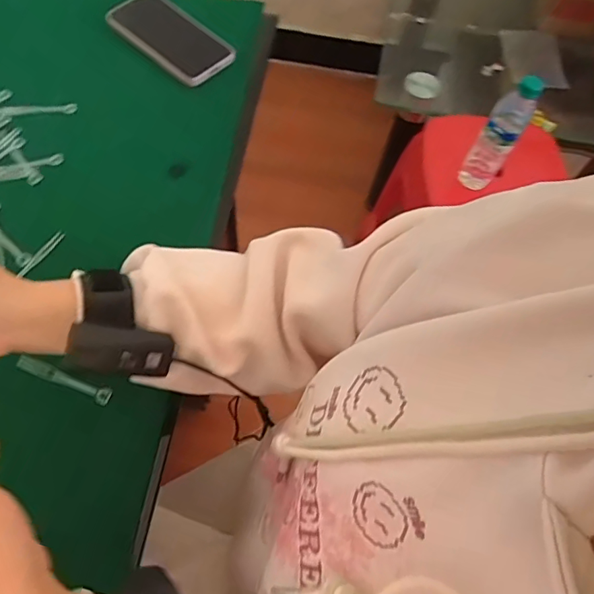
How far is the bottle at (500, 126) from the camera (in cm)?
86.3
